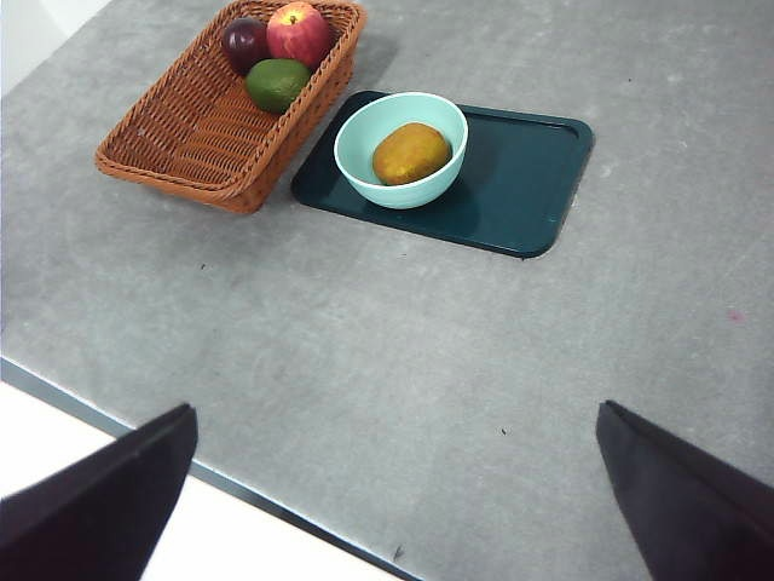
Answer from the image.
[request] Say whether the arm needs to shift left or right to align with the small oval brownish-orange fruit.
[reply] right
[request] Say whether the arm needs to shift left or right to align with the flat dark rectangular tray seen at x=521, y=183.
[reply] right
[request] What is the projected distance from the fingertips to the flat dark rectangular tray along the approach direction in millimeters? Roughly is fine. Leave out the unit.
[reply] 397
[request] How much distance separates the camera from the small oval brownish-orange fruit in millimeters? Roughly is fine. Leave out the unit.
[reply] 487
